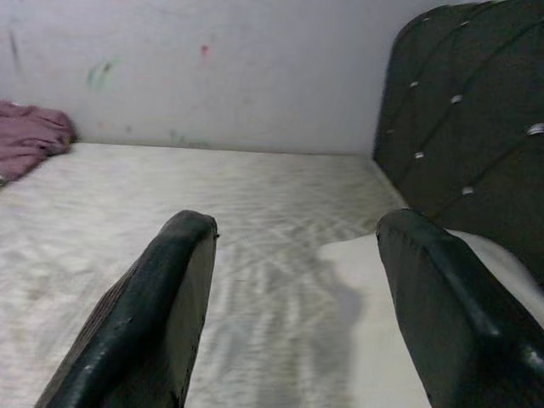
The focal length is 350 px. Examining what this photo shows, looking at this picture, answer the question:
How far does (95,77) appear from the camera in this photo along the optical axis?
4.427 ft

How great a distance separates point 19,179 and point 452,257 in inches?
52.97

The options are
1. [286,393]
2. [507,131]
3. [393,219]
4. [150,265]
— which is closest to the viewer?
[150,265]

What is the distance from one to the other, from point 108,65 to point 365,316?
1.313 metres

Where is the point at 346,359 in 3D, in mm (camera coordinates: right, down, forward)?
(124, 268, 584)

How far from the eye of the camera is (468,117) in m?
0.762

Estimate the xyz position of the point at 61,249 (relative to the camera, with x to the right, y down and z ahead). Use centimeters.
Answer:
(-48.8, 11.5, 80.3)

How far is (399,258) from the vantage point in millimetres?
91

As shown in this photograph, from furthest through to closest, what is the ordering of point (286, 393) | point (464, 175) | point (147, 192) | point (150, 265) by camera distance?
point (147, 192), point (464, 175), point (286, 393), point (150, 265)

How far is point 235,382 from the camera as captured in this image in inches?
20.98

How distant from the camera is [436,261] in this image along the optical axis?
7.2 cm

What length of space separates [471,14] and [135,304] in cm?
104.9

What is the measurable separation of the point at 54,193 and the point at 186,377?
1152mm

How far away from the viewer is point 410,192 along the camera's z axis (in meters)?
1.029

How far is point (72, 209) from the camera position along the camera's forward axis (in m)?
0.956

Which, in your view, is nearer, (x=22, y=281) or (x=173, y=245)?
(x=173, y=245)

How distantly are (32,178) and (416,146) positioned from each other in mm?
1201

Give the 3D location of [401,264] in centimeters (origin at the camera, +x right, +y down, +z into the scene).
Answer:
(3.3, 1.7, 8.9)

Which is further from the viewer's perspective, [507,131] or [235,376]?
[507,131]

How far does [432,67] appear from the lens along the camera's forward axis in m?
0.933

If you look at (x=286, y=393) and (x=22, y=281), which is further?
(x=22, y=281)

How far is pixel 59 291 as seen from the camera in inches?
26.88

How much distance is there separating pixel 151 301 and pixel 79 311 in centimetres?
69.3
